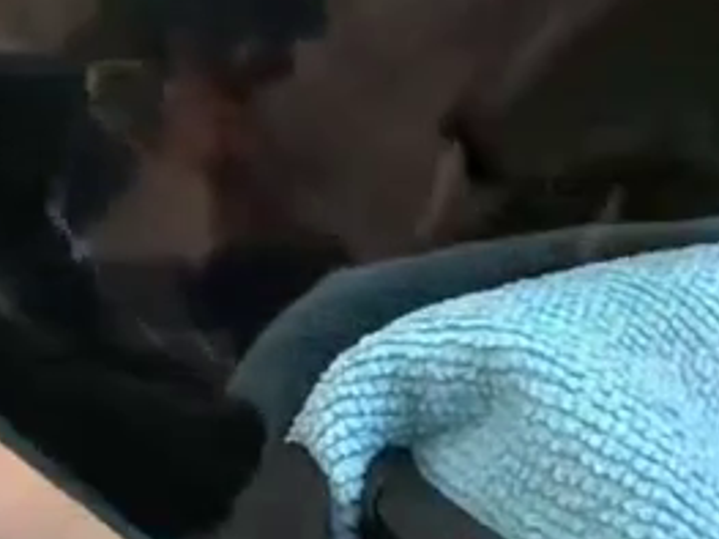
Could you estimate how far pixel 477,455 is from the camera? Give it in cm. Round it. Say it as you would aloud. ten centimetres
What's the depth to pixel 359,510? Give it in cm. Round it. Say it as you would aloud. nine centimetres
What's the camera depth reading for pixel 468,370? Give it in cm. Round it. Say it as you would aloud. ten centimetres
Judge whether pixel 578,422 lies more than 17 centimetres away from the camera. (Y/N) N
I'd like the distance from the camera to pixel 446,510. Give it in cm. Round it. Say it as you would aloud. nine centimetres
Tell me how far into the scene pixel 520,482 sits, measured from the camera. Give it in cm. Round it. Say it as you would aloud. ten centimetres
